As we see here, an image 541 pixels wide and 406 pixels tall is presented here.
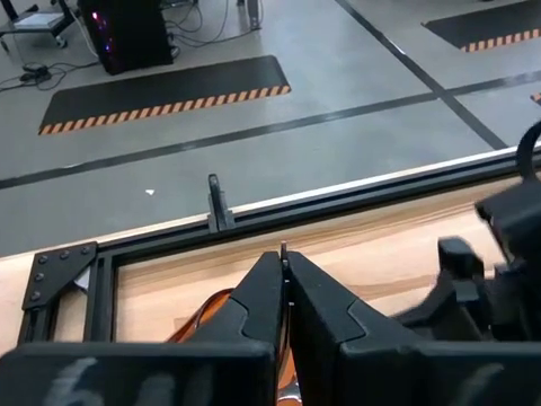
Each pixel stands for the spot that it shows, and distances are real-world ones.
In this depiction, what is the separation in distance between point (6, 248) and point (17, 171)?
0.55 m

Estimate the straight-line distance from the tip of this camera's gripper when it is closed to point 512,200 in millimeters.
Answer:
144

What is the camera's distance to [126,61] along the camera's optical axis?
2.51m

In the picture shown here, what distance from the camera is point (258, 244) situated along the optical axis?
14.39 inches

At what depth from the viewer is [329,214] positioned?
0.39m

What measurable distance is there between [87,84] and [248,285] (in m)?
2.82

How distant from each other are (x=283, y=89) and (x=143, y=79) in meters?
0.97

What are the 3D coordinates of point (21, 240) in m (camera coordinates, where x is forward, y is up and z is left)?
(1.526, -0.165, 1.086)

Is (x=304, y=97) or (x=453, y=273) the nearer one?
(x=453, y=273)

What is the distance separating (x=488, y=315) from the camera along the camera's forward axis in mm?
199

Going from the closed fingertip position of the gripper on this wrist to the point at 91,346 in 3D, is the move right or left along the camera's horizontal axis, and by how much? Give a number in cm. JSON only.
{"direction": "left", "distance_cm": 2.1}

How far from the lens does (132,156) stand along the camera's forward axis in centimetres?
187.6

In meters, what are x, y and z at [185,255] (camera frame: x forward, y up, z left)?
(0.361, -0.052, 0.086)

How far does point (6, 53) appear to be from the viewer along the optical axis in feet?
9.55

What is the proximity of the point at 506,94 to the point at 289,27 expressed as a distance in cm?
159.4

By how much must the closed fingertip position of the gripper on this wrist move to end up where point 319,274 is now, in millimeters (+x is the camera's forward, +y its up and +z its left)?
(-21, 3, -7)

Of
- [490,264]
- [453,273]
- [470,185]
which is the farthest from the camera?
[470,185]

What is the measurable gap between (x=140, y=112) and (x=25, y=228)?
0.94 m

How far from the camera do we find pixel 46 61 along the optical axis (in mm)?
2751

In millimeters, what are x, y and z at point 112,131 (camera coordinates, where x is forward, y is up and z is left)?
(2052, 411, 912)

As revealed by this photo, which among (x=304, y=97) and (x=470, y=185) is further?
(x=304, y=97)

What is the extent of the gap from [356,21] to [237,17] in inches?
38.51

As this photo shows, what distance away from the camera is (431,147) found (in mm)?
1788

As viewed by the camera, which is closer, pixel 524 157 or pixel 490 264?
pixel 524 157

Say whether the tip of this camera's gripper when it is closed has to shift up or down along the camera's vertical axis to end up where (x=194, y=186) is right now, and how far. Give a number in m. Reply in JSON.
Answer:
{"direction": "up", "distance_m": 0.096}

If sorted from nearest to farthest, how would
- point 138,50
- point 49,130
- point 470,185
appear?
point 470,185 < point 49,130 < point 138,50

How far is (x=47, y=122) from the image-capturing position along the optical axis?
216.3 centimetres
